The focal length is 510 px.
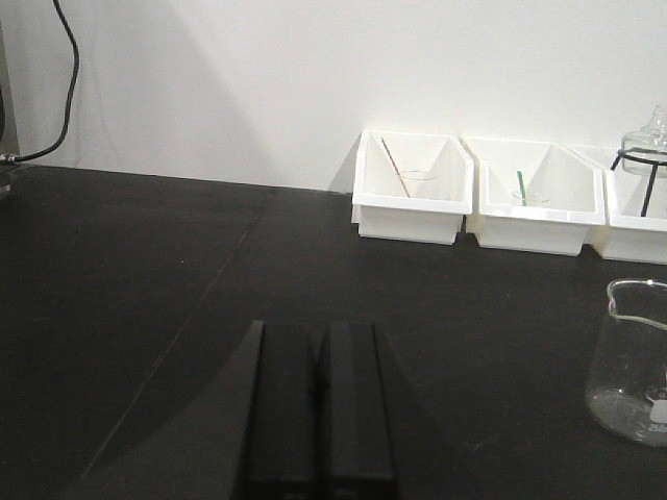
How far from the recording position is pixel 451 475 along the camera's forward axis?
69 millimetres

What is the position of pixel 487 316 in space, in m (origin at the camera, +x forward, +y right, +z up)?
(0.521, 0.167, -0.090)

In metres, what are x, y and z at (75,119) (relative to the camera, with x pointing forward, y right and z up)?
(0.893, -0.422, 0.185)

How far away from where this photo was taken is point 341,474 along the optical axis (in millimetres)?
70

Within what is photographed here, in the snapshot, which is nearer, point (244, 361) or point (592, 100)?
point (244, 361)

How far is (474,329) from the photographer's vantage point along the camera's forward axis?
1.623 ft

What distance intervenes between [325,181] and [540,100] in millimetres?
368

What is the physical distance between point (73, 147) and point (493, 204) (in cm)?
70.9

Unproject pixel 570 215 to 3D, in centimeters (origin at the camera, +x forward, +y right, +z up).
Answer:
(65.1, 31.2, 1.5)

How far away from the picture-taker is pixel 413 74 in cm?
82.3

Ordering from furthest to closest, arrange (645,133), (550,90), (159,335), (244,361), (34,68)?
(34,68) > (550,90) > (645,133) > (159,335) > (244,361)

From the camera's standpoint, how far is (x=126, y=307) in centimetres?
49.5

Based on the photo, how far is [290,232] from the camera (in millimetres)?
705

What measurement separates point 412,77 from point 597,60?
279 mm

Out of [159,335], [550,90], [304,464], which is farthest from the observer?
[550,90]

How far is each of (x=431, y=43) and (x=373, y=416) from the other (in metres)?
0.805

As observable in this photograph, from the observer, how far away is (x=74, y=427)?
34.6cm

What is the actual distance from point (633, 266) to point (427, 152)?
13.23 inches

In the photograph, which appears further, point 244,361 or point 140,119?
point 140,119

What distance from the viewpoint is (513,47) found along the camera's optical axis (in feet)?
2.614

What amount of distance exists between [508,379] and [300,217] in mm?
411

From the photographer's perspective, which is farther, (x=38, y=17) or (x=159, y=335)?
(x=38, y=17)

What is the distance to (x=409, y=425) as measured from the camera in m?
0.080
